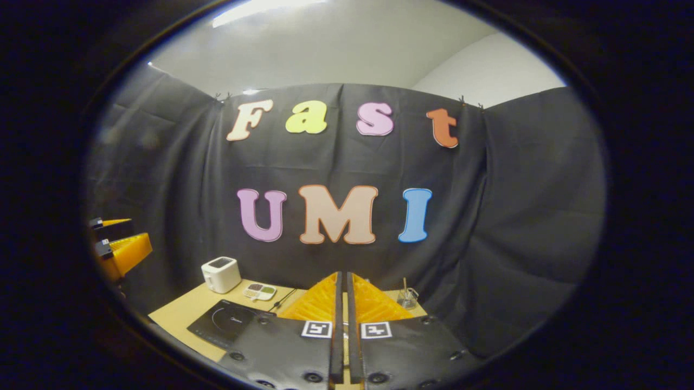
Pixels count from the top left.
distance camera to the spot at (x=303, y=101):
0.770 m.
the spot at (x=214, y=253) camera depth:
0.680 m.
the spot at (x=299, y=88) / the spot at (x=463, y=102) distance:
1.081 m.
